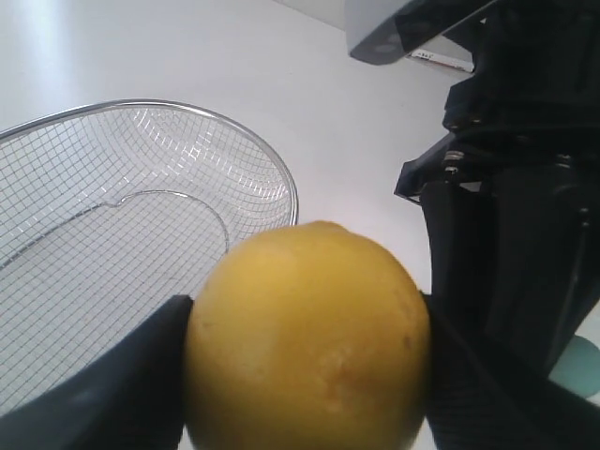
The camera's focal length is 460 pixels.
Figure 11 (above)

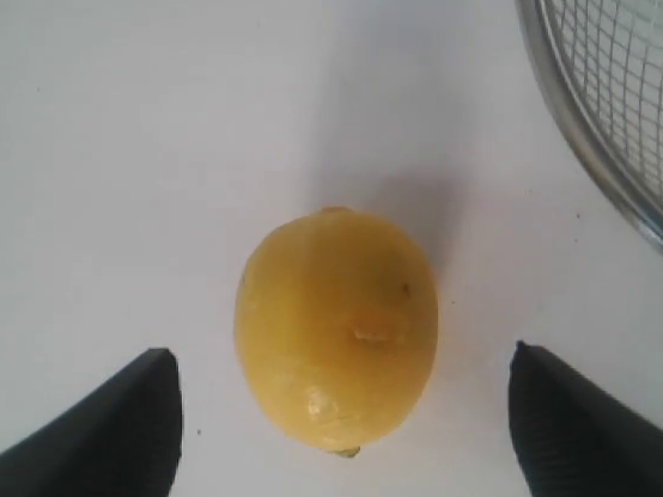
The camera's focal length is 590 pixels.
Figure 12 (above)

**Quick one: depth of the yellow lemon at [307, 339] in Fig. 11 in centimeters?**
~8.6 cm

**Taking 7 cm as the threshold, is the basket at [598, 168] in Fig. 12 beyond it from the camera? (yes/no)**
yes

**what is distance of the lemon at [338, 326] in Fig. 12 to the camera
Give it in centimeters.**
~14.9 cm

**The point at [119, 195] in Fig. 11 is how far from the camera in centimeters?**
~35.9 cm

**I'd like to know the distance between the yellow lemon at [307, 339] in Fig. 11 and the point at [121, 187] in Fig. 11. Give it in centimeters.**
~31.0 cm

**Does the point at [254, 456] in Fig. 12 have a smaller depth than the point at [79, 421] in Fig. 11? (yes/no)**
no

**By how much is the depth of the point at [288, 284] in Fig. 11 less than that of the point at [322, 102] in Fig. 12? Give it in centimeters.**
13.0 cm

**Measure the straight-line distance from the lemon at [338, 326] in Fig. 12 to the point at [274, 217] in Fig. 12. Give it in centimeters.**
~8.4 cm

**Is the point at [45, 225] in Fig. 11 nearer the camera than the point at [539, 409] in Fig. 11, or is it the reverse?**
the point at [539, 409] in Fig. 11

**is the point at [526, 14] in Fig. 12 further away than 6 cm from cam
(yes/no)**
yes

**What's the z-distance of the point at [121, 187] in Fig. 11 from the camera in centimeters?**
~36.0 cm

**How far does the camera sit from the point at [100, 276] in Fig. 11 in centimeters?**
~31.7 cm

